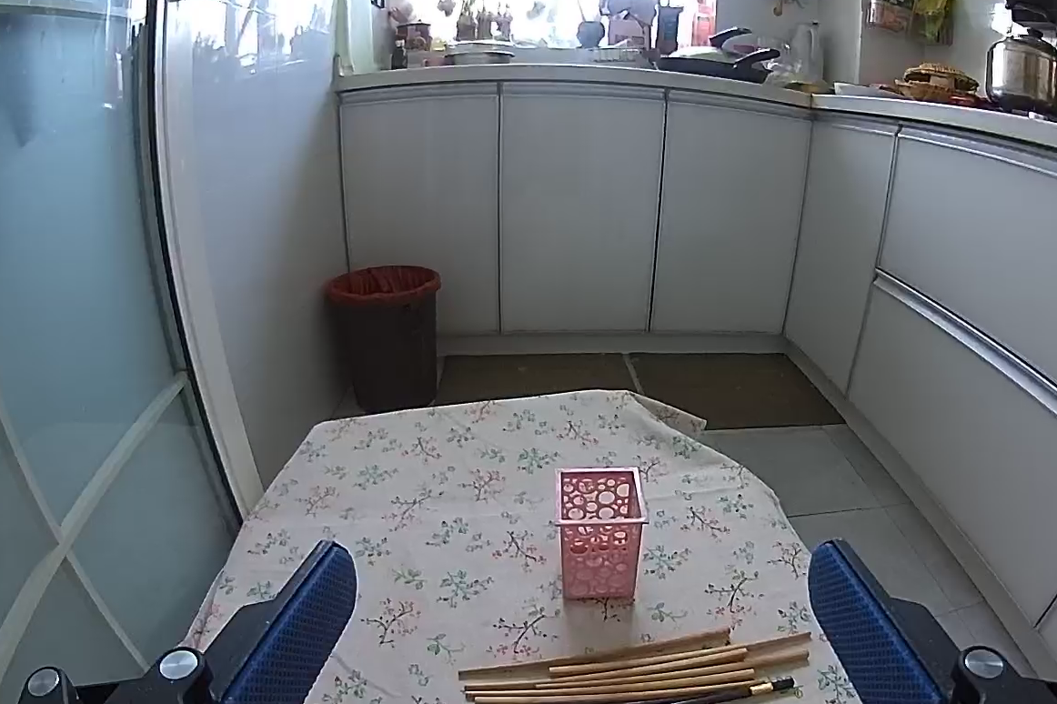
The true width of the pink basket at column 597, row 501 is 6.6 cm.
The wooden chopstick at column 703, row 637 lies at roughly 44.8 cm from the camera.
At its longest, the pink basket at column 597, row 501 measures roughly 11.9 cm.
